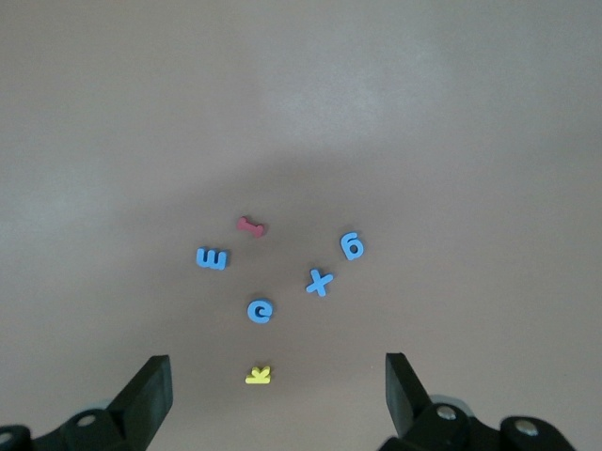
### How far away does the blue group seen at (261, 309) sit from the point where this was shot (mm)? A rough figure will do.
472

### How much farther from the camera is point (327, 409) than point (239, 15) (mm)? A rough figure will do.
113

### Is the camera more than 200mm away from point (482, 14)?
yes

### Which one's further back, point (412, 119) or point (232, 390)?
point (232, 390)

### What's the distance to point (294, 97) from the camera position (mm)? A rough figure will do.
415

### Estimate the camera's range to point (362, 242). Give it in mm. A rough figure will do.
453

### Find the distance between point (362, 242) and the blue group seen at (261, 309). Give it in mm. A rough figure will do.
156

